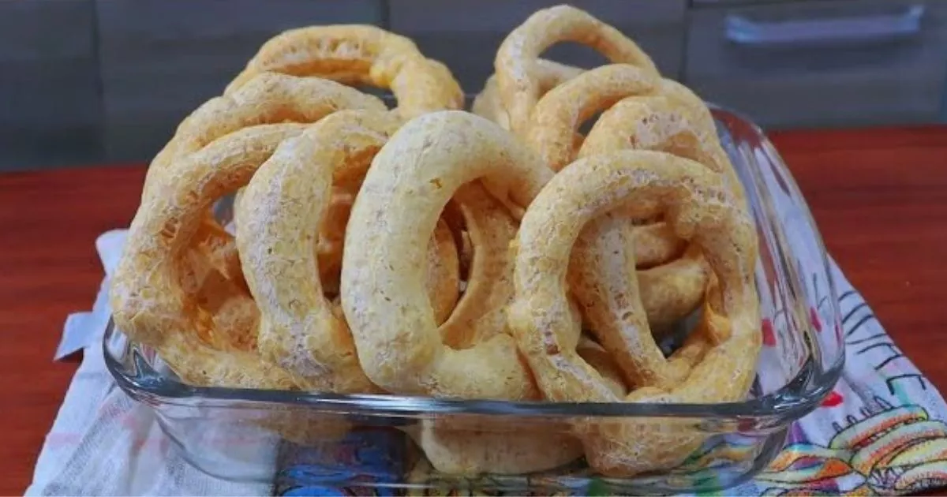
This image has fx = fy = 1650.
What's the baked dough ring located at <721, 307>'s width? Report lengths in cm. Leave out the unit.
8.3
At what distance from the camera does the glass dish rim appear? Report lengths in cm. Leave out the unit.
53.3
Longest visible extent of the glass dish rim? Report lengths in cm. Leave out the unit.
23.3
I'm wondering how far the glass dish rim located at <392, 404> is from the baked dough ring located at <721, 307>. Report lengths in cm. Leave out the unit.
13.8
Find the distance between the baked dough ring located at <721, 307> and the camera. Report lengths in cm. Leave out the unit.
60.1
